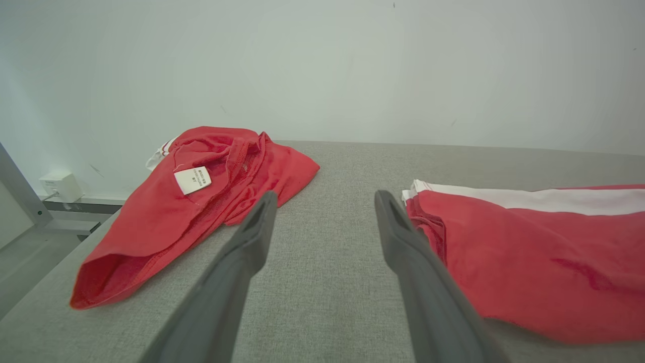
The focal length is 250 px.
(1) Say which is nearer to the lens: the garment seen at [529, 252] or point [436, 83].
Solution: The garment seen at [529, 252]
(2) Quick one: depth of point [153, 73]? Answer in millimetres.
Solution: 598 mm
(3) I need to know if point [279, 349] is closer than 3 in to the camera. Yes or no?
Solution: No
